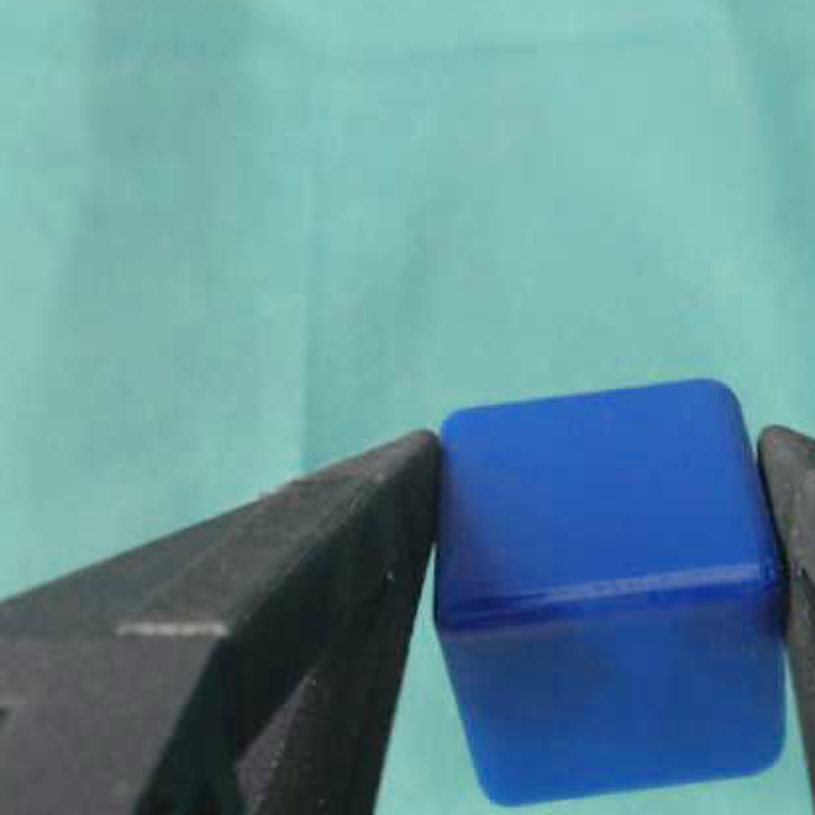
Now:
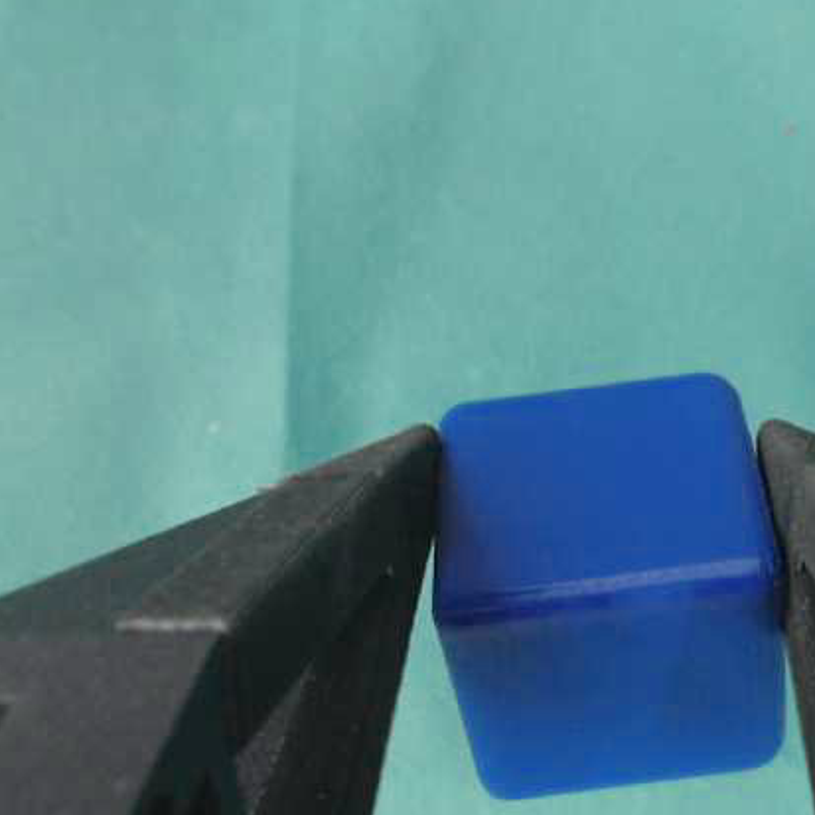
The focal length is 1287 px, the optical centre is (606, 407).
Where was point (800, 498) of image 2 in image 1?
on the gripper
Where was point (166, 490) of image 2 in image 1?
hidden
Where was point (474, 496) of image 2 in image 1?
moved
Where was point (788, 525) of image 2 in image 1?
on the gripper
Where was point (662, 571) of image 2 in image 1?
moved
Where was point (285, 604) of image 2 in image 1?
on the gripper
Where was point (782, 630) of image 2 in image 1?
on the gripper
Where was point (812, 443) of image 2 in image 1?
on the gripper
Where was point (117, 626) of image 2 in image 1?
on the gripper
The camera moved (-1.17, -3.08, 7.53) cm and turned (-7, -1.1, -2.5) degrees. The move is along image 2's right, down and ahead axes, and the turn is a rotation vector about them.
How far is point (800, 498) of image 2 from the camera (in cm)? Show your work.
In image 1: it moves with the camera, so can't triangulate
Depth by eye ≈ 12.7 cm
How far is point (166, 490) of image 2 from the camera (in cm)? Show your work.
In image 1: hidden, so can't triangulate
Depth by eye ≈ 29.7 cm
